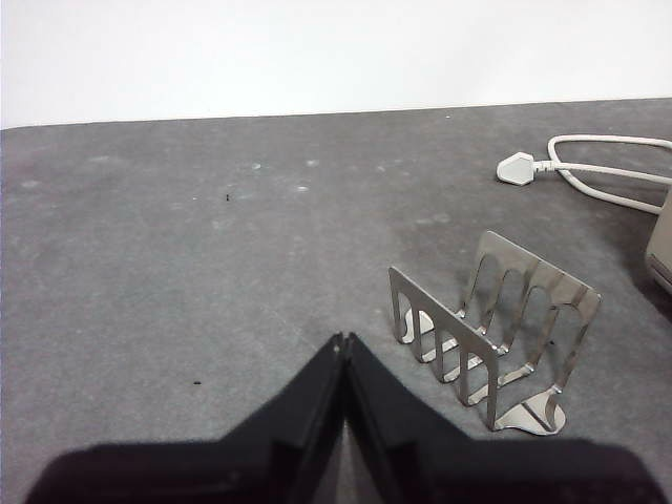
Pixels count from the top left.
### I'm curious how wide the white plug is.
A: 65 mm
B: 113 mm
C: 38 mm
C: 38 mm

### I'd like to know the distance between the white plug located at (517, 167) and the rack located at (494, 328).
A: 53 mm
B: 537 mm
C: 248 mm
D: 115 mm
C: 248 mm

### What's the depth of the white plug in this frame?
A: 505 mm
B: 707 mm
A: 505 mm

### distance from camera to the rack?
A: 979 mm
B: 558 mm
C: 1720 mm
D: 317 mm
D: 317 mm

